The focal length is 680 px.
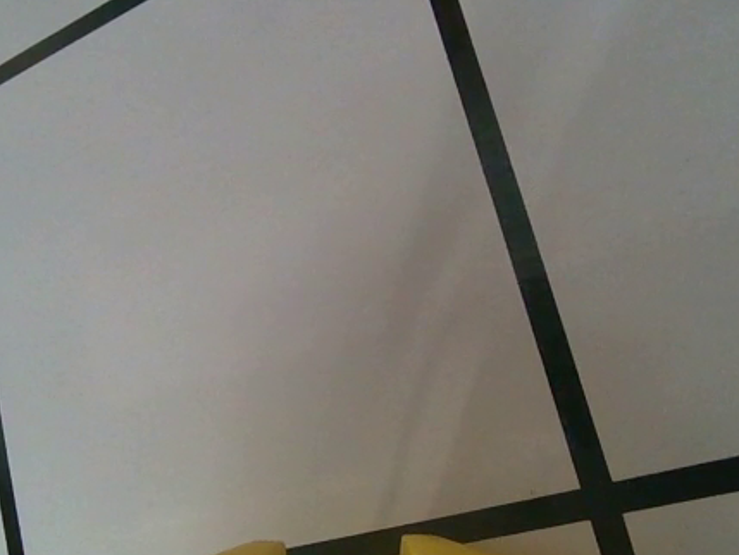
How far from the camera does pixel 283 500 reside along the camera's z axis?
10.1cm

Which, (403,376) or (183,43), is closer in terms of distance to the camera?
(403,376)

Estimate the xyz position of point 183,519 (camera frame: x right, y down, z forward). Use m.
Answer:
(-0.030, 0.039, 0.106)

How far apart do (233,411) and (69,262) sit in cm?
4.3

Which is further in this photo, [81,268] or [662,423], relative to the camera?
[81,268]

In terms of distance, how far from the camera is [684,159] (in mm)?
89

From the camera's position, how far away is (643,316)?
8.8 cm

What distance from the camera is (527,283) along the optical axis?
93mm

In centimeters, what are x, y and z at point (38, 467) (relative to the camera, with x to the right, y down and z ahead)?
(-5.9, 3.4, 11.7)

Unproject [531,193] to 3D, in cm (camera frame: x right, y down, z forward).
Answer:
(2.2, -1.1, 9.5)

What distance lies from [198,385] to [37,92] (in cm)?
6.7

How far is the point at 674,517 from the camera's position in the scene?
0.084m

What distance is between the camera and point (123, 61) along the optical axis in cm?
12.2

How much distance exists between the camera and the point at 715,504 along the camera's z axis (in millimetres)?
83

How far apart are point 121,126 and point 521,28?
0.069m

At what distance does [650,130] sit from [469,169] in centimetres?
2.4

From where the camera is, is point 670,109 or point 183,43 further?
point 183,43

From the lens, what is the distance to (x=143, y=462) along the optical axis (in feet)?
0.359

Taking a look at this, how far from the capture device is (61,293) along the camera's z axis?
4.72 inches

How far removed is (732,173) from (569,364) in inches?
1.21

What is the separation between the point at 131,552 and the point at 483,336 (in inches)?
2.68
